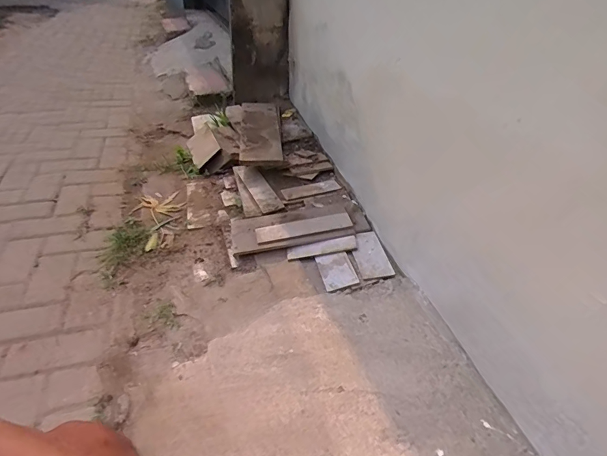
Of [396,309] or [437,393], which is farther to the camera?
[396,309]

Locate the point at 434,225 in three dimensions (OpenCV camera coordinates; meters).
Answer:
(0.300, -0.007, 0.953)

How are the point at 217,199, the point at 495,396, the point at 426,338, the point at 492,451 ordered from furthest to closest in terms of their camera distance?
the point at 217,199 → the point at 426,338 → the point at 495,396 → the point at 492,451

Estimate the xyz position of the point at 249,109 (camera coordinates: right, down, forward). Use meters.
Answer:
(-0.249, -0.551, 1.925)

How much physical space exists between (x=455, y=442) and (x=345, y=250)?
559mm

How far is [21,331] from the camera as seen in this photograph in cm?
99.9

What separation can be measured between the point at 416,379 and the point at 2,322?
987 millimetres

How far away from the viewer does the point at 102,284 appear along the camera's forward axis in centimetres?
114.3

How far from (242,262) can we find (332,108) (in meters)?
0.644

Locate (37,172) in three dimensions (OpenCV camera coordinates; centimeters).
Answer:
(-109.2, -22.9, 170.6)

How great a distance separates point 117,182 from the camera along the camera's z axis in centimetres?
162.3

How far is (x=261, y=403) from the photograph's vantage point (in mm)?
807

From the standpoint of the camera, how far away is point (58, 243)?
1309 mm

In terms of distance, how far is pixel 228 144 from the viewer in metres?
1.713

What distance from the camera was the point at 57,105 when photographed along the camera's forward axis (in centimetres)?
249.7

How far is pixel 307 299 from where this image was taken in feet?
3.430

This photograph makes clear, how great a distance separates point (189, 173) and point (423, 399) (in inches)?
50.04

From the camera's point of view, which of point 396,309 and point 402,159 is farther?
point 402,159

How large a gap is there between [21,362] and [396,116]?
1063 mm

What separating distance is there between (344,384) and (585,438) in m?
0.397

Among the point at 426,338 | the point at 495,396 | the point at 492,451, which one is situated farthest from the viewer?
the point at 426,338

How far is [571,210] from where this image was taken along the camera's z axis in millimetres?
620

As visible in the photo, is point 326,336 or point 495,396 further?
point 326,336
